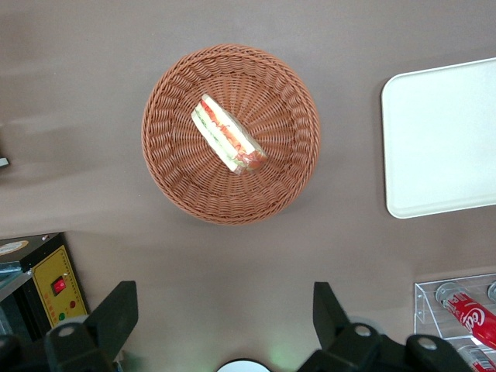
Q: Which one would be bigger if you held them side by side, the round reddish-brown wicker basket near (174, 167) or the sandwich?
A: The round reddish-brown wicker basket
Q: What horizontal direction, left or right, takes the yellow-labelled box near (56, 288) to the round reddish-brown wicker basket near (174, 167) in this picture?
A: Right
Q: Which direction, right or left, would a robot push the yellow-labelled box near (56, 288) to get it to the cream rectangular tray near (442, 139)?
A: Right
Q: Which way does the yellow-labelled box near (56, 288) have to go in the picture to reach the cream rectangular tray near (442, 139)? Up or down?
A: Up
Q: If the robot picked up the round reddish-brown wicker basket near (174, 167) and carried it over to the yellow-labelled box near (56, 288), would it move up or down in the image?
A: Down
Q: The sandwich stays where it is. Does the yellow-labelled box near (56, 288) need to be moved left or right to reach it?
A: Right
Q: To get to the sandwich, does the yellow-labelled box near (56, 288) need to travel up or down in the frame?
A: Up
